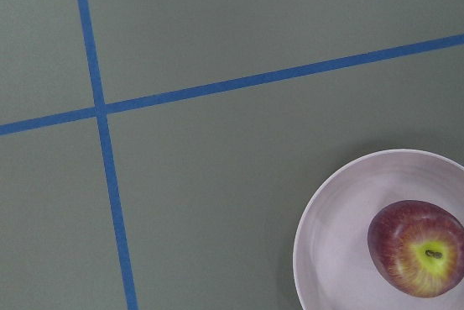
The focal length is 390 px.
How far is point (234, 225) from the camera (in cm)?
37.9
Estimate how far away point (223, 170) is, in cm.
38.3
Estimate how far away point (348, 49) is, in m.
0.39
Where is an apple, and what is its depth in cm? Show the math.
Pixel: (418, 244)
Edge pixels: (397, 288), (438, 206)
Apparent size = sqrt((438 - 397)**2 + (288 - 206)**2) = 92 px
Actual size ~ 7.2 cm
Distance from the camera = focal length * actual size / apparent size = 390 * 7.2 / 92 = 30.5 cm
